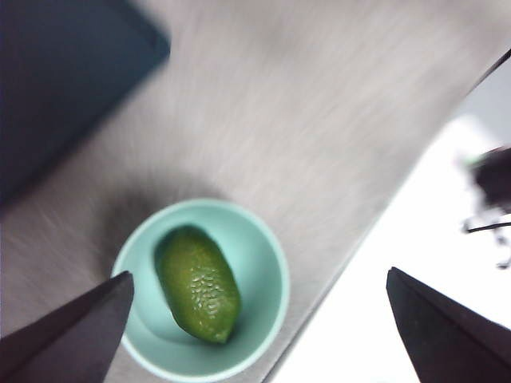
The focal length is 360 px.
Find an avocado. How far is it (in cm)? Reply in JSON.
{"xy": [198, 282], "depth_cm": 25.5}
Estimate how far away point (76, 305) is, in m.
0.097
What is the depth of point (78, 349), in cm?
9.2
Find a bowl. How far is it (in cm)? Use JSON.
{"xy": [263, 264], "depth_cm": 27.7}
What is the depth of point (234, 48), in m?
0.338
